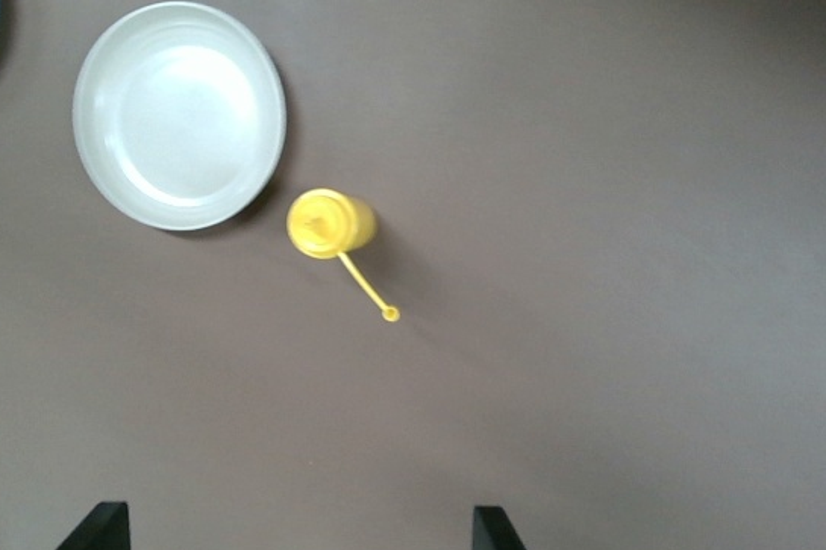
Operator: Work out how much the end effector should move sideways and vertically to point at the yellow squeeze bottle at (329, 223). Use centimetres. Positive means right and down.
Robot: [0.3, -8.7]
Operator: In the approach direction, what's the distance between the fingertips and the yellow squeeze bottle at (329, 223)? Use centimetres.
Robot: 23.8
